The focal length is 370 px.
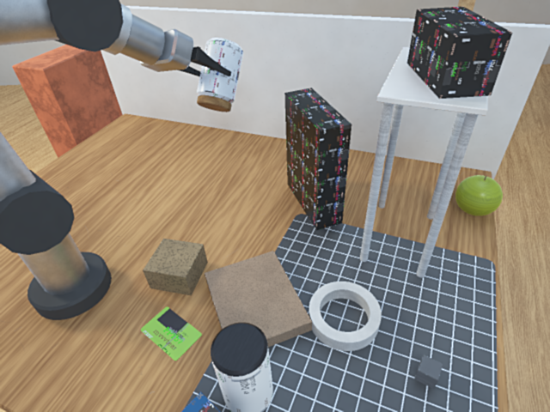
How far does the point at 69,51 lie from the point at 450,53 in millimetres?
1387

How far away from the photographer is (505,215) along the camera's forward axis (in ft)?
6.25

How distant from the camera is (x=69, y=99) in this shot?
1.31 meters

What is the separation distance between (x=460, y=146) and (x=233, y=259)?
418 mm

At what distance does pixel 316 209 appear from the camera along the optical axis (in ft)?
2.29

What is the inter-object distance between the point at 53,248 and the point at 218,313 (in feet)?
0.86

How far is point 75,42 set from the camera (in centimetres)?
48.3

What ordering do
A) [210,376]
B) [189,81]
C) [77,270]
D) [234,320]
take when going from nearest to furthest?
1. [210,376]
2. [234,320]
3. [77,270]
4. [189,81]

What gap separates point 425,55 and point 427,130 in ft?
1.36

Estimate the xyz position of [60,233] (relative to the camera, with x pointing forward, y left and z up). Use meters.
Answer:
(0.528, 0.308, -0.039)

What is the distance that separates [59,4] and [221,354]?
1.525 feet

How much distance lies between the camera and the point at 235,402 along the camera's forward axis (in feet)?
1.45

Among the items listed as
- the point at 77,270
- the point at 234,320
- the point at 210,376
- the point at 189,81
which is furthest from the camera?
the point at 189,81

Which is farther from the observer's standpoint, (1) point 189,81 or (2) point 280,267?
(1) point 189,81

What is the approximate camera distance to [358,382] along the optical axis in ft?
1.65

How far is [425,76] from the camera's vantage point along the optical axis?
47.3cm

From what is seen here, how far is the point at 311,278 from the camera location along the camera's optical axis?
2.102 ft

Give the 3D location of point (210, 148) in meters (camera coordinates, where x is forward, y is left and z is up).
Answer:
(0.992, 0.172, 0.154)

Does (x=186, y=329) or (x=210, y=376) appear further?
(x=186, y=329)

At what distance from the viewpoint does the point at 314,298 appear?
1.904 ft

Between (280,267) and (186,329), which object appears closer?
(186,329)

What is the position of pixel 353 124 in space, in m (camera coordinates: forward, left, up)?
(0.910, -0.194, 0.203)

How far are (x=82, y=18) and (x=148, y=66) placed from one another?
15.8cm
